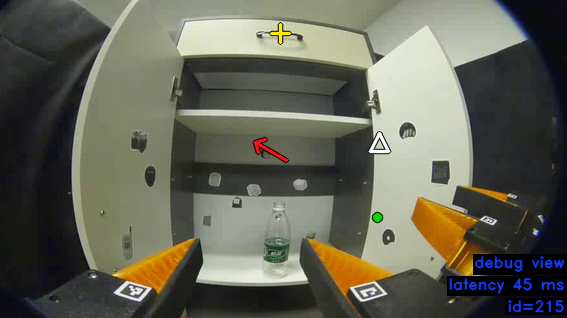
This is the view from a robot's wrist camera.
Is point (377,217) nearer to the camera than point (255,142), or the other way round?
point (377,217)
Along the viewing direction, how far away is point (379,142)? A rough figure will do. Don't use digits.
forty-two centimetres
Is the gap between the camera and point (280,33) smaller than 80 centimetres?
yes
